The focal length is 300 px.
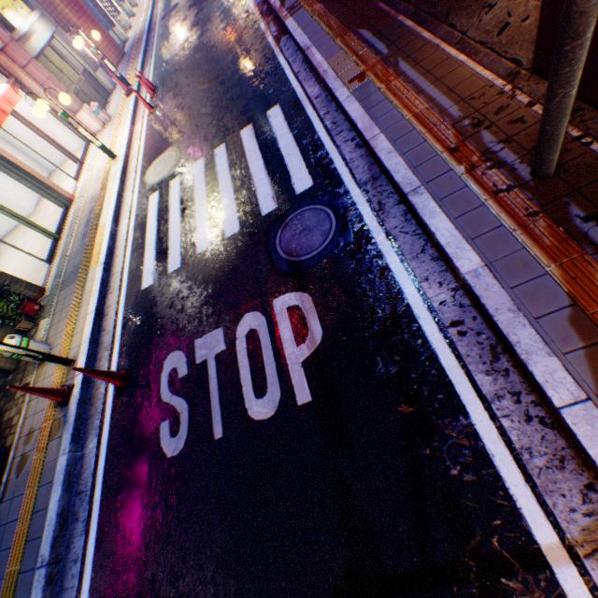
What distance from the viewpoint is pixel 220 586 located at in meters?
3.09

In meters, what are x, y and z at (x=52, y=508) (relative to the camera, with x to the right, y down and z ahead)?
(-3.61, 3.08, 4.39)

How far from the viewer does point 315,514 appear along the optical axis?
297 cm

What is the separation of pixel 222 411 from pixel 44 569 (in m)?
3.16

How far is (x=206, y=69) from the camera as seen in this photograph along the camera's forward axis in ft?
33.6

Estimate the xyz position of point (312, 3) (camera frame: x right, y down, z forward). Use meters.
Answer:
(0.36, -7.84, 7.93)

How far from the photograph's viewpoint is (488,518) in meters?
2.39

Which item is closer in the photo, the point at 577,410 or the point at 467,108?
the point at 577,410

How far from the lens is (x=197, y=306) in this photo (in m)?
5.16

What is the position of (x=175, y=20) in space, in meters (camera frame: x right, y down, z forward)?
(-6.70, -15.09, 16.17)

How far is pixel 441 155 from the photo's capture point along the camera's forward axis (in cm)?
386

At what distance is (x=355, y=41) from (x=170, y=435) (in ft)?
26.1

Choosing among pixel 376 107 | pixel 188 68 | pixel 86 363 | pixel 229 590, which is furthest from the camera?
pixel 188 68

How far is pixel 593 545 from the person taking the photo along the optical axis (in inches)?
82.0

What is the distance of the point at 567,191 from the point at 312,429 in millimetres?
3585

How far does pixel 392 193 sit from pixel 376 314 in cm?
183

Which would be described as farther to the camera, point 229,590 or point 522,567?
point 229,590

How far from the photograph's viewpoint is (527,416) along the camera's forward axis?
2.53 meters

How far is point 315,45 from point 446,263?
6.50m

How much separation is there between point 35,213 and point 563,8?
1557cm

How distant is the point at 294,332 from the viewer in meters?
4.00

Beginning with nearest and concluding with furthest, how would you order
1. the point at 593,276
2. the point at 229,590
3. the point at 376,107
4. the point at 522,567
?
the point at 522,567 → the point at 593,276 → the point at 229,590 → the point at 376,107

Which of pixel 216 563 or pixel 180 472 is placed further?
pixel 180 472
